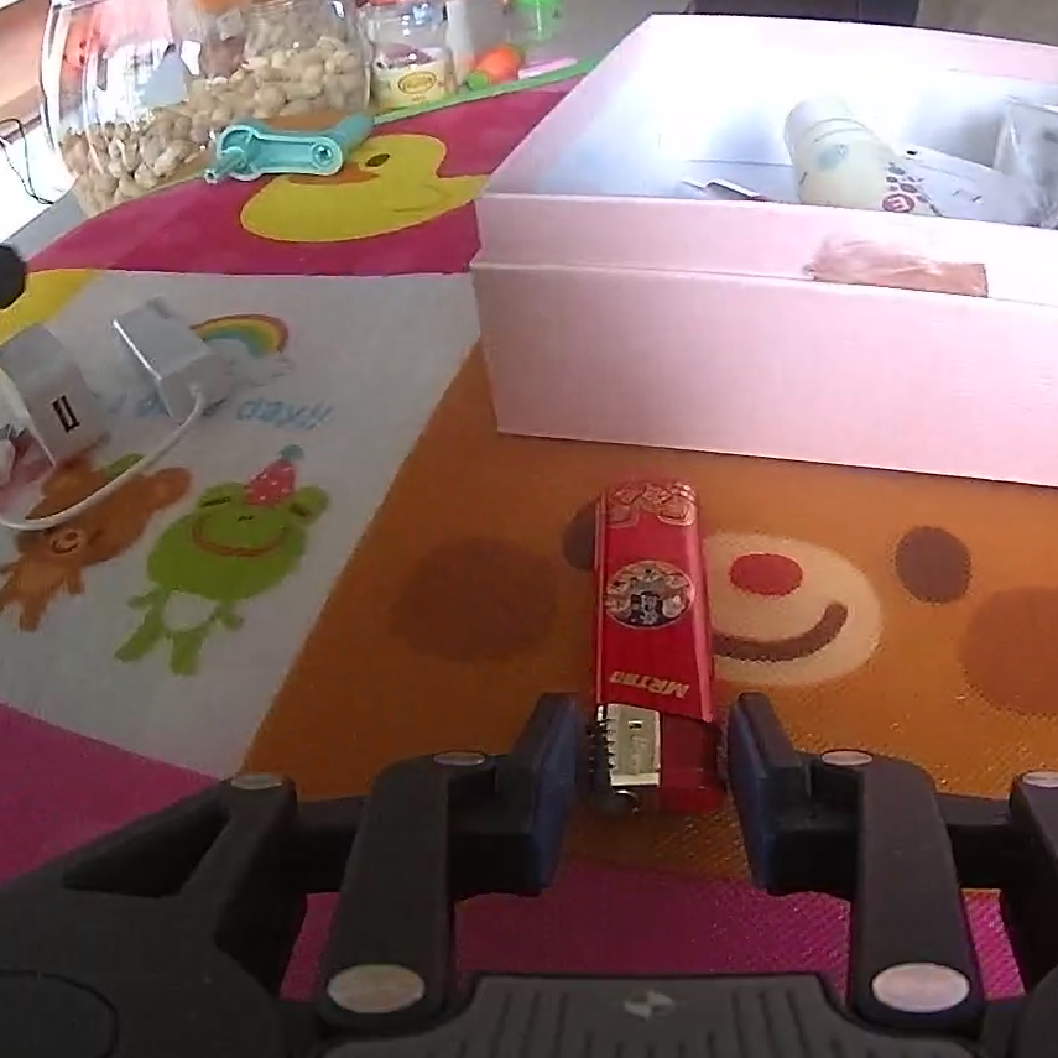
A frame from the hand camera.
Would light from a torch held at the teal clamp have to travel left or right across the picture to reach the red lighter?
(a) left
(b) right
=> (b) right
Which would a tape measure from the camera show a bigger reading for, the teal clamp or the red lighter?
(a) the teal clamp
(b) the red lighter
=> (a) the teal clamp
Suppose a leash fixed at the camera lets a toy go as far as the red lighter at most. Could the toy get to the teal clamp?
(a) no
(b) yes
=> (a) no
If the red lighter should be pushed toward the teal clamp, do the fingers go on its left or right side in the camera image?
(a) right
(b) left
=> (a) right
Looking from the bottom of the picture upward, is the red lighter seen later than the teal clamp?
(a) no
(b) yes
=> (a) no
